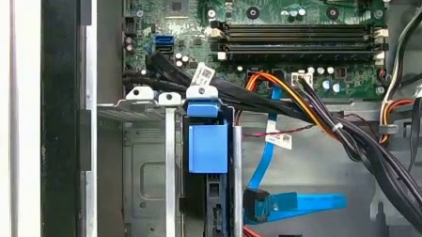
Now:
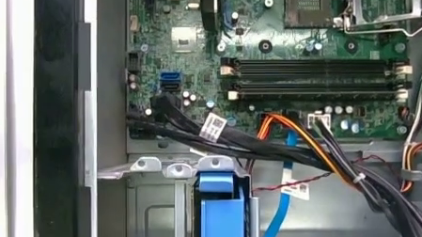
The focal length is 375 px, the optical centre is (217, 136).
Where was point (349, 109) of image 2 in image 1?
[330, 70]
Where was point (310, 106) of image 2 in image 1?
[294, 68]
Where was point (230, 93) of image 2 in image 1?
[219, 54]
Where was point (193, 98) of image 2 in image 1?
[185, 59]
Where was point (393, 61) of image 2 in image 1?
[371, 26]
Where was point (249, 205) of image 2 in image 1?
[232, 133]
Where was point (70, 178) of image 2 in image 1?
[73, 102]
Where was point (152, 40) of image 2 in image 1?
[147, 7]
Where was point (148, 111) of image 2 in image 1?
[144, 71]
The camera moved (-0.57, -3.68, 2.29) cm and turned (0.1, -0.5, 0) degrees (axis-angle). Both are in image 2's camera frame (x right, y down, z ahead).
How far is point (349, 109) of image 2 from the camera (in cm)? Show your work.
Match in image 1: (330, 70)
Lens distortion: small
Without the rotation = (330, 70) rotated by (-0.1, 0.5, 0) degrees = (334, 70)
Parallax in y = 70 - 109 = -39 px
Pixels from centre = 70 - 136 = -66 px
Depth = (focal length · move down - pixels from centre · move ahead) / parallax = (375 · (-3.68) - (-66) · 2.29) / (-39) = (-1380 - (-151.14)) / (-39) = -1228.86 / (-39) = 31.5 cm
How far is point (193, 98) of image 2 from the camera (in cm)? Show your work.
Match in image 1: (185, 59)
Lens distortion: small
Without the rotation = (185, 59) rotated by (-0.1, 0.5, 0) degrees = (188, 60)
Parallax in y = 60 - 98 = -38 px
Pixels from centre = 60 - 136 = -76 px
Depth = (focal length · move down - pixels from centre · move ahead) / parallax = (375 · (-3.68) - (-76) · 2.29) / (-38) = (-1380 - (-174.04)) / (-38) = -1205.96 / (-38) = 31.7 cm
